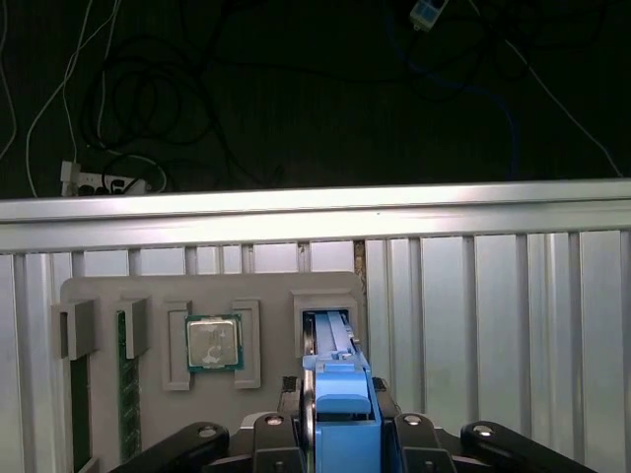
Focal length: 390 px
(1) Let me know the depth of the chip.
Solution: 25.4cm.
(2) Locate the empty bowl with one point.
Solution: I don't see the empty bowl anywhere in the frame.
(3) Find a memory stick. Give the pixel, then the depth in cm.
Solution: (125,394), 24.5cm
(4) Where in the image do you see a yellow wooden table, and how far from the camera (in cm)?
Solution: I don't see a yellow wooden table.
(5) Where in the image do you see the ribbed table, and how far from the camera (in cm)?
Solution: (493,315), 28.2cm
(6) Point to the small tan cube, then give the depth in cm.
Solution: I can't tell, because I don't see any small tan cube.
